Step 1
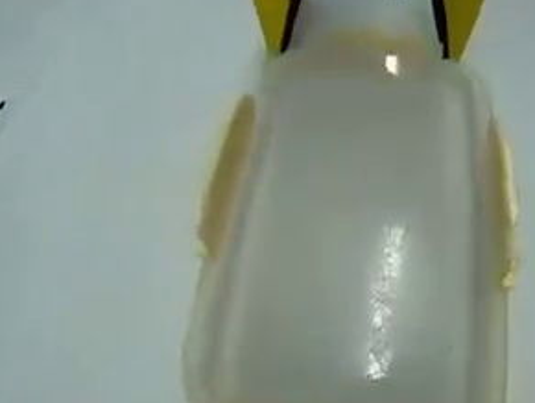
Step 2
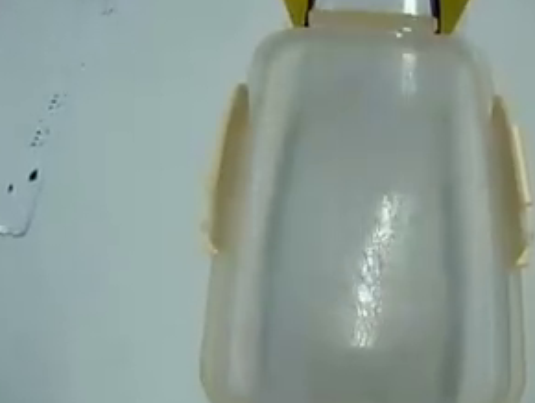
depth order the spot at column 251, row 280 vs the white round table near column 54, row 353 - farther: the white round table near column 54, row 353
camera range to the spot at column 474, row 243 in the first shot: 5 inches
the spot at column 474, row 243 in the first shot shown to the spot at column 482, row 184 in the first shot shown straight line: 1 inch
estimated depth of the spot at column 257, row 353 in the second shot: 6 inches
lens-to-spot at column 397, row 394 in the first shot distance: 4 inches
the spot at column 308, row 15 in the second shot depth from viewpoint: 7 inches
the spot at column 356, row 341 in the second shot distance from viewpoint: 6 inches
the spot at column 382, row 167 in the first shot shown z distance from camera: 6 inches
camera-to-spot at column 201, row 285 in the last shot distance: 9 inches
